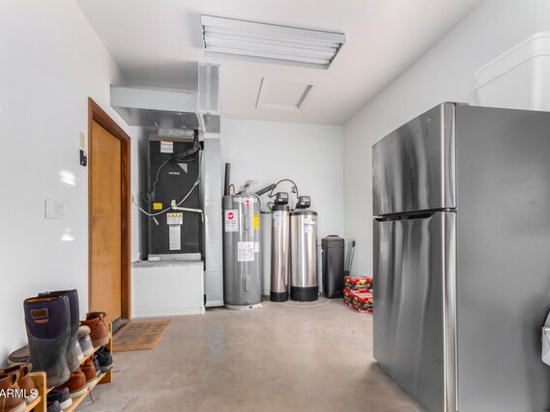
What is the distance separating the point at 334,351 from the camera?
2381mm

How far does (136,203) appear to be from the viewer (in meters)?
3.59

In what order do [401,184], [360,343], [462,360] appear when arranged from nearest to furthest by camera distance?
[462,360] < [401,184] < [360,343]

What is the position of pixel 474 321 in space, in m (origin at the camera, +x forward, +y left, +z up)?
(1.43, -1.00, -0.58)

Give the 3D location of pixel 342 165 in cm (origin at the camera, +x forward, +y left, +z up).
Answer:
(477, -112, 67)

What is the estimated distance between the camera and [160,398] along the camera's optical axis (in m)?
1.77

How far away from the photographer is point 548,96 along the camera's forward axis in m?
1.49

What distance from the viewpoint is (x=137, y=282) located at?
3.33m

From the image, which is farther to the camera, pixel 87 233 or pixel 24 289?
pixel 87 233

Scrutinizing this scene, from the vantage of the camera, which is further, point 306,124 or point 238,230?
point 306,124

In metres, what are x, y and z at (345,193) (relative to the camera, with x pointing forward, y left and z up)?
(4.67, -1.15, 0.20)

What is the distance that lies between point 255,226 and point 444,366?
8.82 ft

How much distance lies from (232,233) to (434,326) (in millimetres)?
2671

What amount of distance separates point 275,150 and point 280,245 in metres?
1.52

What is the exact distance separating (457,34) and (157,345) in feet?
11.9

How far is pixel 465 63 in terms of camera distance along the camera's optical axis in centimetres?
227

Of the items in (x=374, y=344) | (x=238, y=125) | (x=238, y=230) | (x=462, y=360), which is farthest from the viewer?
(x=238, y=125)

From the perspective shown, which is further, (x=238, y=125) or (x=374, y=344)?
(x=238, y=125)

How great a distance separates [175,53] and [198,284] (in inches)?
98.2

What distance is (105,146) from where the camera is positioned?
9.40 feet

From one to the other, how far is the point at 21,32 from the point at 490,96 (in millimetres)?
2617

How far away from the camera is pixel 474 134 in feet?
4.75

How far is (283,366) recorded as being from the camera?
84.2 inches
